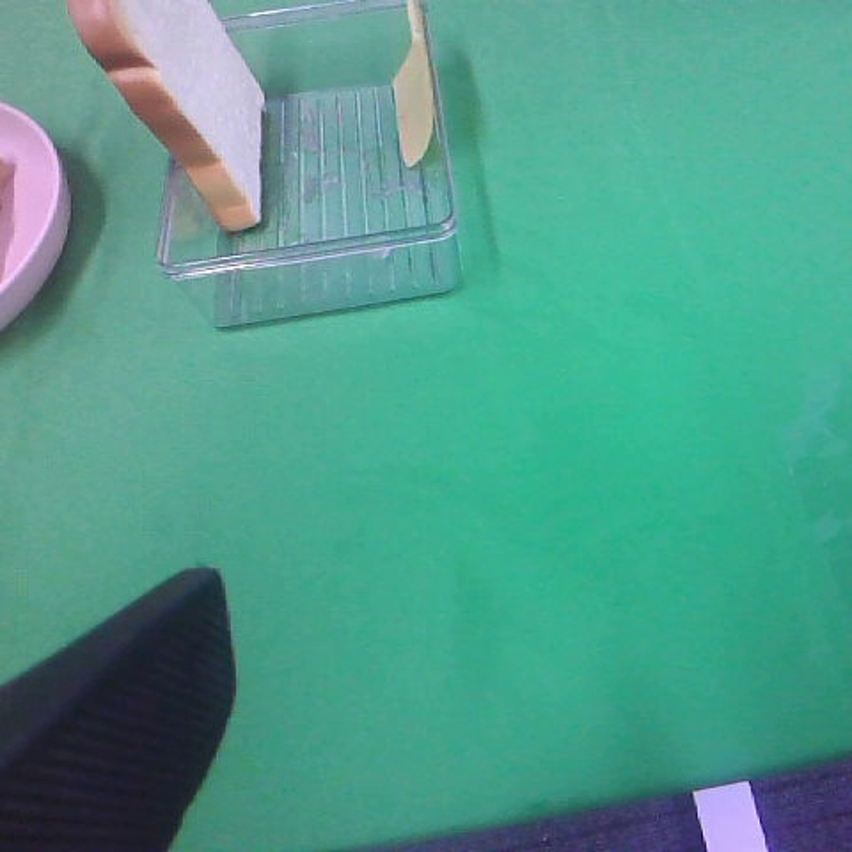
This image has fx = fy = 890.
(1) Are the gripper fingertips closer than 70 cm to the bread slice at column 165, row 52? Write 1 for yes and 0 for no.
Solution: 1
